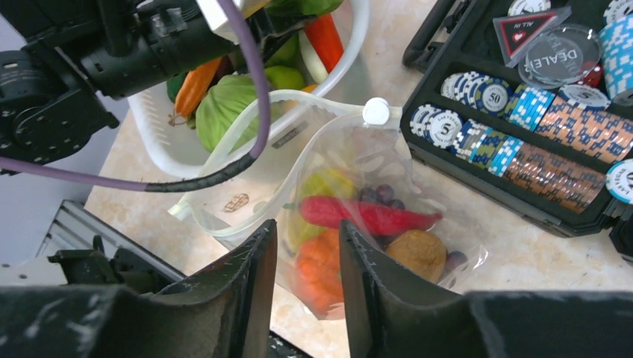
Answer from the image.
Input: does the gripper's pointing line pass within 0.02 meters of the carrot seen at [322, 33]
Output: no
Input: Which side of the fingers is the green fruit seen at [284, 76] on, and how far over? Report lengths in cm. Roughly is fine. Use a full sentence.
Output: To line the gripper up with the green fruit seen at [284, 76], it needs to move 4 centimeters left.
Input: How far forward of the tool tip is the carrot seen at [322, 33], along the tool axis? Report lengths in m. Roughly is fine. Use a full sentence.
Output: In the pointing direction, the distance still to close between the jaws and the carrot seen at [322, 33] is 0.30 meters.
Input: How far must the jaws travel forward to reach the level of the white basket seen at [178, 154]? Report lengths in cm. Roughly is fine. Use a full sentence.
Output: The along-axis distance from the fingertips to the white basket seen at [178, 154] works out to 18 centimeters.
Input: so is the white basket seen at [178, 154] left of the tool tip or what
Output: yes
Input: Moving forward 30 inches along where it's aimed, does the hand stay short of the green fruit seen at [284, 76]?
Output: no
